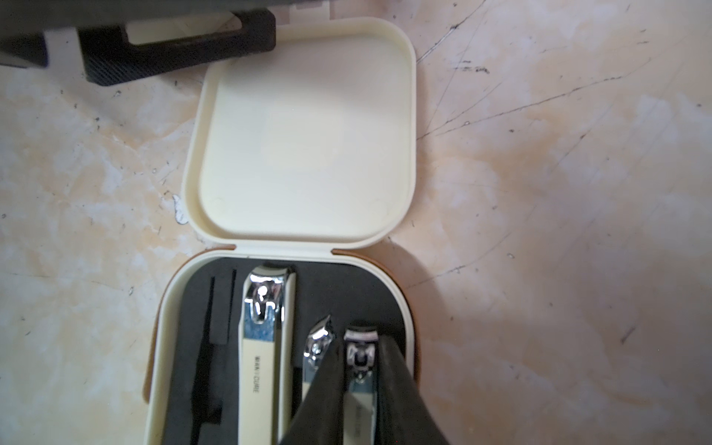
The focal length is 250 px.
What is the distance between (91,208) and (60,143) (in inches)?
1.97

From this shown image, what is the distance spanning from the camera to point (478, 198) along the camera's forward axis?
112 millimetres

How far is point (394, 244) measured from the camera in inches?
4.51

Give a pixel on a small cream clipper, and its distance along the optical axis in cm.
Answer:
(360, 370), 8.8 cm

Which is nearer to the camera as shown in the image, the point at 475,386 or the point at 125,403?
the point at 475,386

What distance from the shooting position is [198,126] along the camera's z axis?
0.448 feet

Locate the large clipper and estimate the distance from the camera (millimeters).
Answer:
(266,346), 105 millimeters

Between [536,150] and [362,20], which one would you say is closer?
[536,150]

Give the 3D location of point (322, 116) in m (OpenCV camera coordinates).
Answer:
(-0.016, -0.048, 0.126)

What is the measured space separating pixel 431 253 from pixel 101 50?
0.530 feet

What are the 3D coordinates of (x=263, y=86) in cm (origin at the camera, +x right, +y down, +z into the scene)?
(-4.9, -6.7, 13.4)

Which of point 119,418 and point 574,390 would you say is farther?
point 119,418

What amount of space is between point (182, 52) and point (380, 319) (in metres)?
0.14

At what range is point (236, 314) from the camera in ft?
0.37

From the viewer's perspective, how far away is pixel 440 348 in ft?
0.35

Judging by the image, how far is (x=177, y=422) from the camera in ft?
0.38

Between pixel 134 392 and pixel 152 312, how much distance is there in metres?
0.04

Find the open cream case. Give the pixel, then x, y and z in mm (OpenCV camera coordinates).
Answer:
(304, 135), at (-26, -40, 125)

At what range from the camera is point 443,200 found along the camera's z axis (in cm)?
11.4

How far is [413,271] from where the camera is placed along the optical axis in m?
0.11
